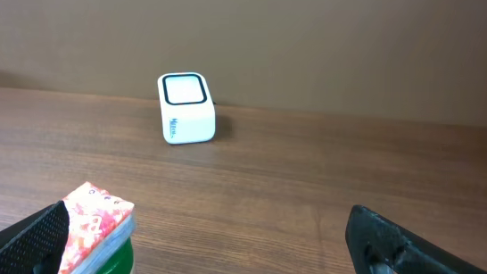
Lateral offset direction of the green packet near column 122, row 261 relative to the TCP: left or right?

Left

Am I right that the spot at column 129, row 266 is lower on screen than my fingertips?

Yes

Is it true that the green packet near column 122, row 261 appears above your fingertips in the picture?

No

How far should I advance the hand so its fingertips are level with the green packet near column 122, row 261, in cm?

6.4 centimetres

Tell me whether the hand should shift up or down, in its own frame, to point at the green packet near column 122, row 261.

Down

